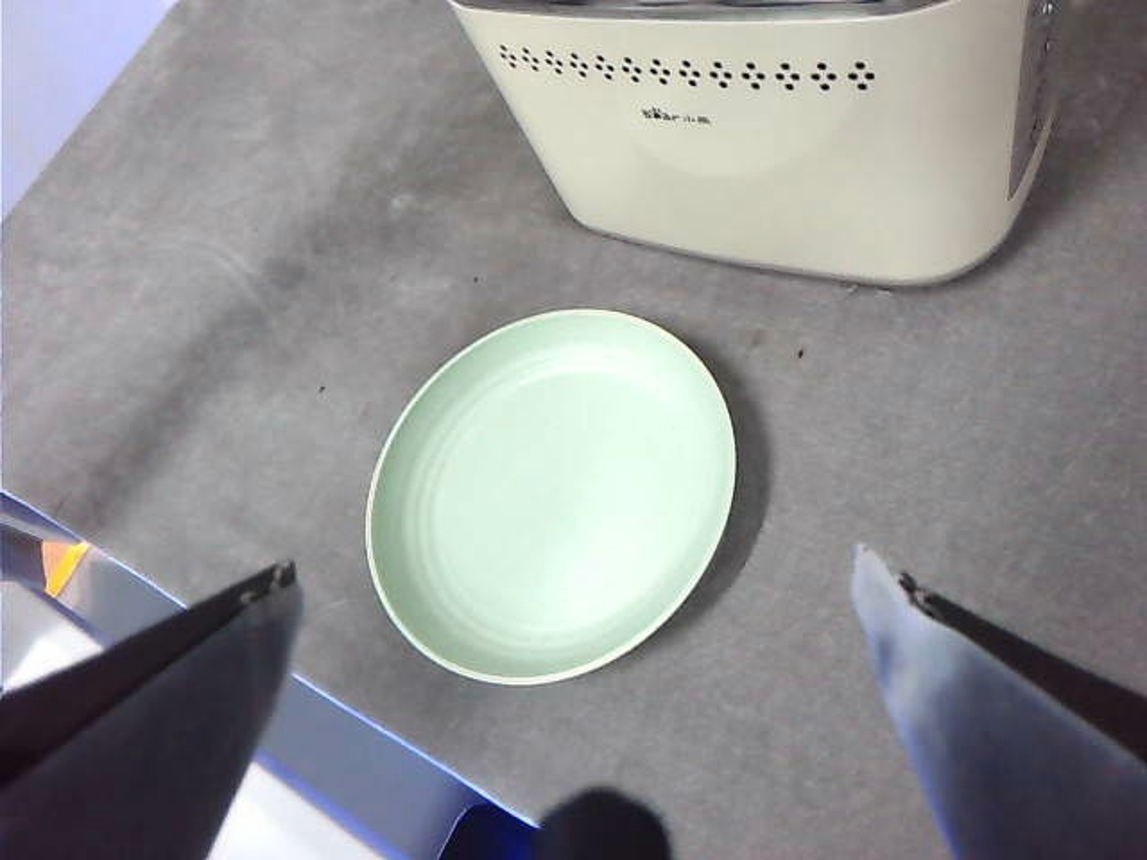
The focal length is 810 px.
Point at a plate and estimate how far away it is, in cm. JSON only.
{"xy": [551, 493], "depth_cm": 41.6}
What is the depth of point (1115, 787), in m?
0.080
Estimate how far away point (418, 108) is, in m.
0.614
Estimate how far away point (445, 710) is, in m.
0.393
